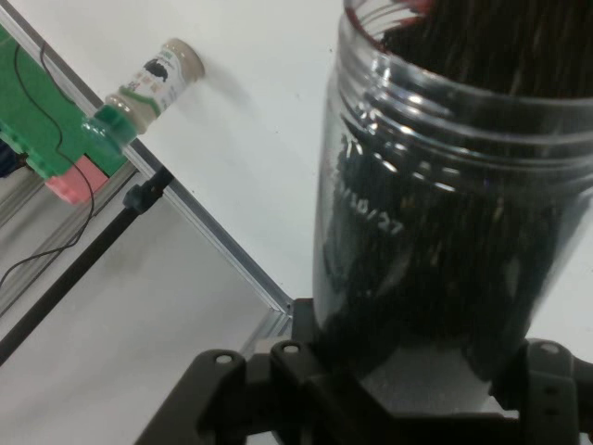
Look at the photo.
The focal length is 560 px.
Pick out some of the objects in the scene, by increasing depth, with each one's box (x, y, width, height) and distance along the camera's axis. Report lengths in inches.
seasoning bottle: [82, 38, 123, 116], 16.8 in
black metal pole: [0, 169, 173, 197], 31.1 in
green foam mat: [0, 27, 125, 152], 90.3 in
pink foam piece: [45, 156, 63, 48], 99.6 in

